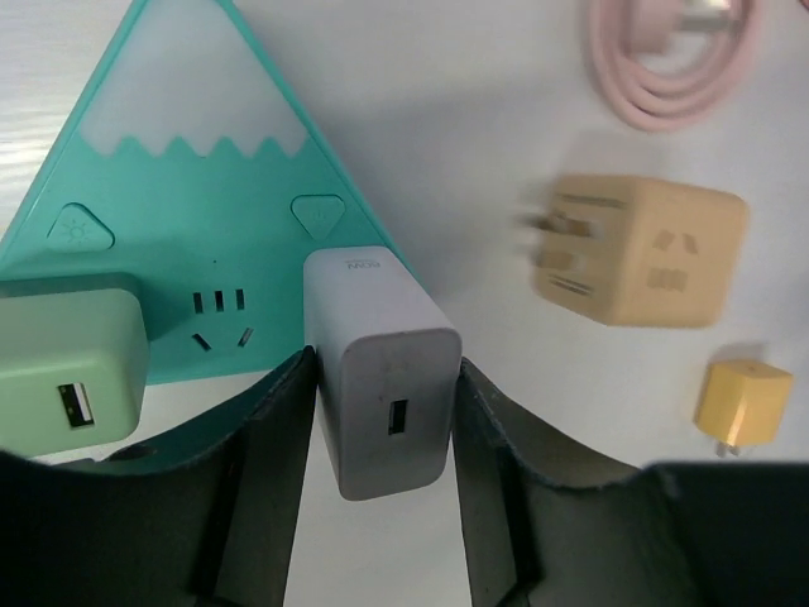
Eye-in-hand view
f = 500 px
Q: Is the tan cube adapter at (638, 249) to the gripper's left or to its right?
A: right
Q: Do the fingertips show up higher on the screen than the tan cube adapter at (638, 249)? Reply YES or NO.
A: NO
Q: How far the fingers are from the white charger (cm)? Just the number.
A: 4
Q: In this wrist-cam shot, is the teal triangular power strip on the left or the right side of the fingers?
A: left
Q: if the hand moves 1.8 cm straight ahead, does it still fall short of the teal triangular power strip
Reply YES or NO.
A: YES
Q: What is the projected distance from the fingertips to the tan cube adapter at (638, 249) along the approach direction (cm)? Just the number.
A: 5
